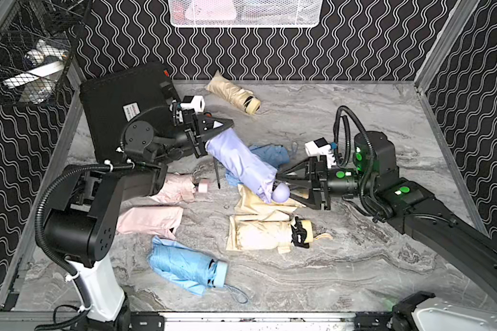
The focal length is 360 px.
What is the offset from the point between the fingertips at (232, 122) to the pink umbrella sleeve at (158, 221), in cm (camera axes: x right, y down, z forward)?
-18.0, 24.0, 8.5
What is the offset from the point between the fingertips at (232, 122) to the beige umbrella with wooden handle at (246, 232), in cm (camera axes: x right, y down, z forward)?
3.3, 26.3, 6.9
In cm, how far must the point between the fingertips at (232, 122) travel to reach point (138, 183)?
24.1
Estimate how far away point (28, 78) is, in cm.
73.8
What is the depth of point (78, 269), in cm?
53.0
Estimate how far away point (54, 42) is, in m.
0.945
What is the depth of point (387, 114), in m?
1.149
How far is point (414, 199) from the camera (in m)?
0.591
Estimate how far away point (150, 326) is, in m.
0.763
